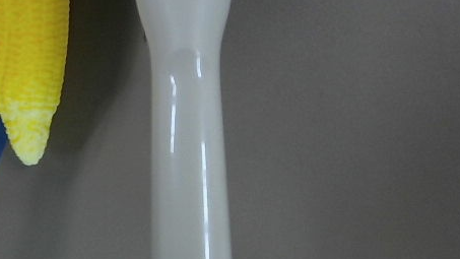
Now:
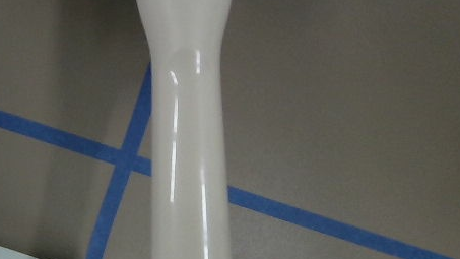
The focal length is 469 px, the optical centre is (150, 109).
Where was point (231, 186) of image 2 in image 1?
out of view
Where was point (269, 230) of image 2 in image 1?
out of view
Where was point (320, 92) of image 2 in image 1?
[109, 249]
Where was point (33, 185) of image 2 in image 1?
out of view
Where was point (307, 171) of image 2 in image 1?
out of view
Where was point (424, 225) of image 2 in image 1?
out of view
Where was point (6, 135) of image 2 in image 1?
out of view
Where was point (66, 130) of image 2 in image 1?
out of view
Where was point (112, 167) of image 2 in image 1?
out of view
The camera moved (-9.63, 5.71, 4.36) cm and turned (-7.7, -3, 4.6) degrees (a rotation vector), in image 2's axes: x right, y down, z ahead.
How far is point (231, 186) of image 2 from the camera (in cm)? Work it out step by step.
In image 1: out of view, so can't triangulate
Depth ≈ 27.1 cm
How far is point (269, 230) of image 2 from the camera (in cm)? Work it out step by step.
In image 1: out of view, so can't triangulate
Depth ≈ 27.7 cm
